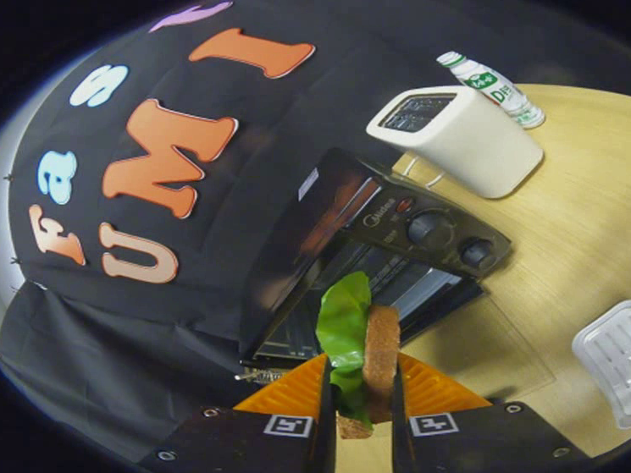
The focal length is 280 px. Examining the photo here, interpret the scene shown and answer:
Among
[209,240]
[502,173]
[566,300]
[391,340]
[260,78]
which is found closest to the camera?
[391,340]

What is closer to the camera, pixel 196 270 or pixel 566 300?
pixel 566 300

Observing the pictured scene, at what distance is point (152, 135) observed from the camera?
1.739 ft

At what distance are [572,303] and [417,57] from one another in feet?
2.126

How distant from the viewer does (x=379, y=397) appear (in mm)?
102

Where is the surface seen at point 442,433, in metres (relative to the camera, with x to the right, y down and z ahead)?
(0.033, 0.064, 0.053)

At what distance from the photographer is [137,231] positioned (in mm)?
687

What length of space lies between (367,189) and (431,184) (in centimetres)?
29.9

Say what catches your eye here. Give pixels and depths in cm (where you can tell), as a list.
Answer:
- sandwich [372,352]: 10.9 cm
- worktop [627,224]

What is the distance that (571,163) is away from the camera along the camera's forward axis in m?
0.200

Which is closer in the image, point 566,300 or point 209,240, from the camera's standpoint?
point 566,300

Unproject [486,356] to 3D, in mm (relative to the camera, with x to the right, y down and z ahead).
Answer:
(171, 140, 218)

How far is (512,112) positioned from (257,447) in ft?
1.480

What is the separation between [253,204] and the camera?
28.14 inches

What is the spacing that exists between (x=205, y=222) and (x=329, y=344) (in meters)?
0.688

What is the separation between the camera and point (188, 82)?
0.468 meters

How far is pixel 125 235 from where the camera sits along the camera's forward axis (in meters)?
0.686

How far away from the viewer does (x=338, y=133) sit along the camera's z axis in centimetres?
61.3
